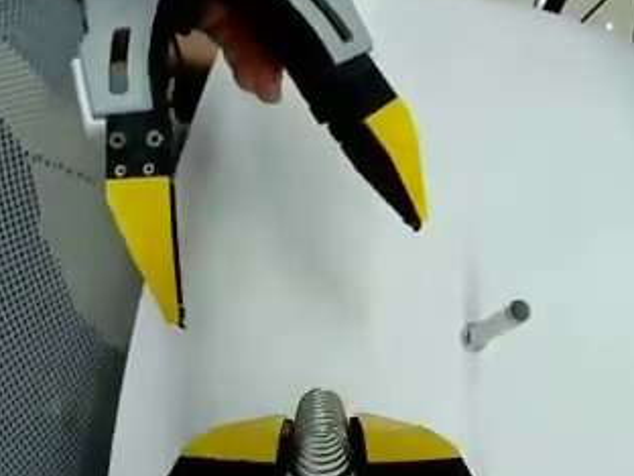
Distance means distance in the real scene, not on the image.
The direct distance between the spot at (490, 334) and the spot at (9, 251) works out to 250 millimeters.
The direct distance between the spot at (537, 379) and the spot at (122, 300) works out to 270 millimeters.
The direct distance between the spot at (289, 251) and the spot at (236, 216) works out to 40 millimeters.
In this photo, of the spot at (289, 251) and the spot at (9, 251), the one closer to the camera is the spot at (9, 251).
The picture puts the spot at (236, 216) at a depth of 260 millimeters.
